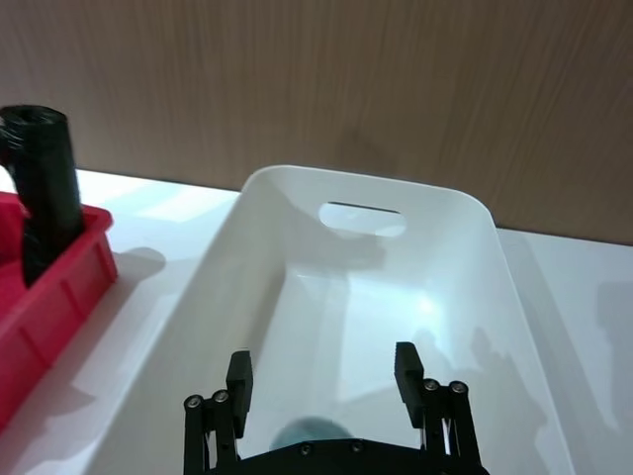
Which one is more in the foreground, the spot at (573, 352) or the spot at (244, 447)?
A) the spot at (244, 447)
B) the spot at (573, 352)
A) the spot at (244, 447)

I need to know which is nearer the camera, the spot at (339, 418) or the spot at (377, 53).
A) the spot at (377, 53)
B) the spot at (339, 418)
B) the spot at (339, 418)

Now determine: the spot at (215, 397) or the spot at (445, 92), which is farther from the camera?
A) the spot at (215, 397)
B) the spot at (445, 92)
B) the spot at (445, 92)

